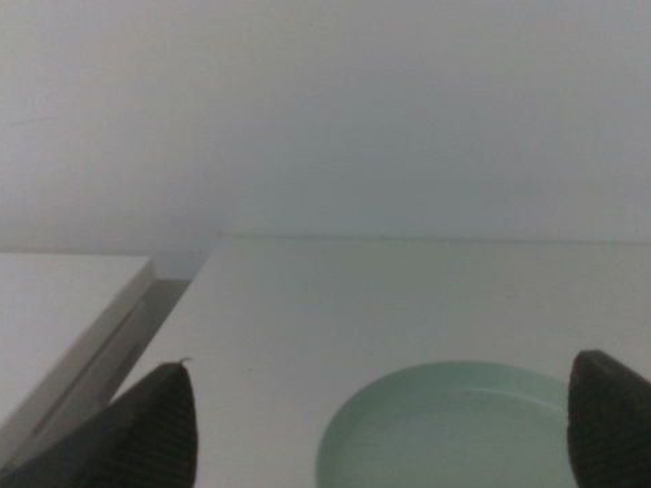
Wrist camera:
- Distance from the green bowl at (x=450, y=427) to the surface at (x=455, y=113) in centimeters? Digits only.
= 31.7
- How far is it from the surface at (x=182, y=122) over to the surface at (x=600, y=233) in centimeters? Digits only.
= 43.7
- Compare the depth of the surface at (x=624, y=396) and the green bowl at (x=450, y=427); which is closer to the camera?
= surface at (x=624, y=396)
